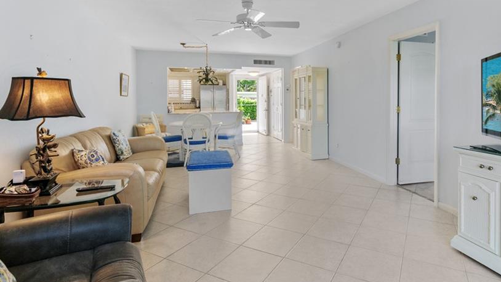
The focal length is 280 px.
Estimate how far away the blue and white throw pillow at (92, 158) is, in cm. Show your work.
Edges: (73, 159), (102, 155)
Physical size ≈ 29.1 cm
Size in pixels = √((102 − 73)² + (159 − 155)²) = 29 px
Distance = focal length × physical size ÷ size in pixels = 280 × 29.1 ÷ 29 = 281.0 cm
